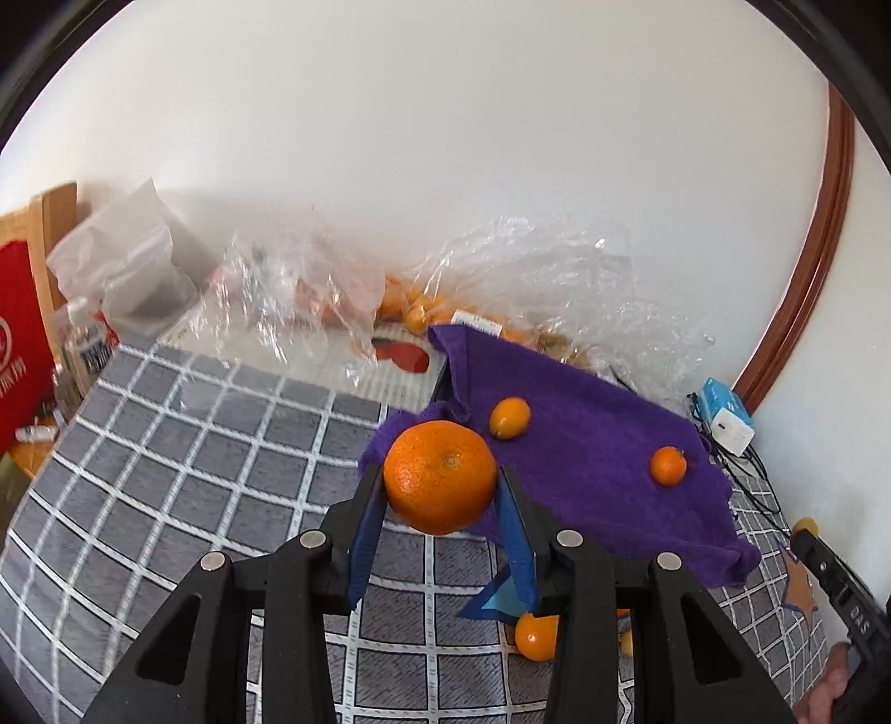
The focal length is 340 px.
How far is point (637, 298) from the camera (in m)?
0.412
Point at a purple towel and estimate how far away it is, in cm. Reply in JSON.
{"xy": [585, 440], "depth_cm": 31.8}
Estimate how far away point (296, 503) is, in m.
0.189
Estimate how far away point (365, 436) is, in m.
0.245
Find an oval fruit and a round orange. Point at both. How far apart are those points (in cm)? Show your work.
Oval fruit: at (508, 418), depth: about 27.5 cm
Round orange: at (667, 465), depth: about 28.4 cm
Difference across the image: about 18.1 cm
Depth difference = 28.4 - 27.5 = 0.9 cm
Distance = sqrt(difference across the image^2 + depth difference^2) = sqrt(18.1^2 + 0.9^2) = 18.1 cm
